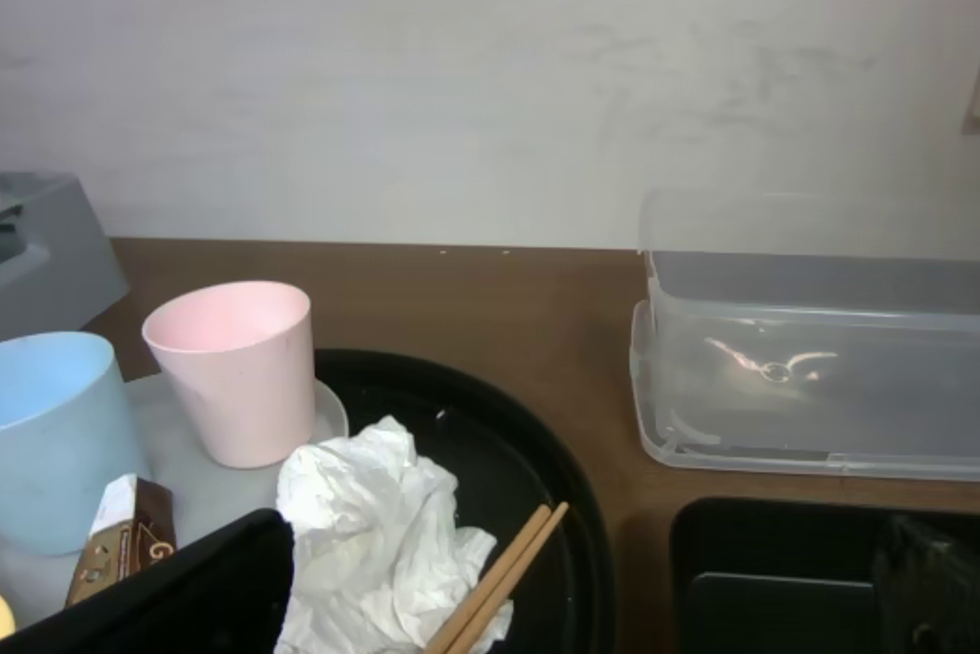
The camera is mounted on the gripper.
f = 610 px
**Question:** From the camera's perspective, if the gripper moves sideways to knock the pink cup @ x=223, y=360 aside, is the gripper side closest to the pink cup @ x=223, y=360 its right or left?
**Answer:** left

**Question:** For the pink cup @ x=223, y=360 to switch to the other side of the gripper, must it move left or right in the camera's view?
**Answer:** right

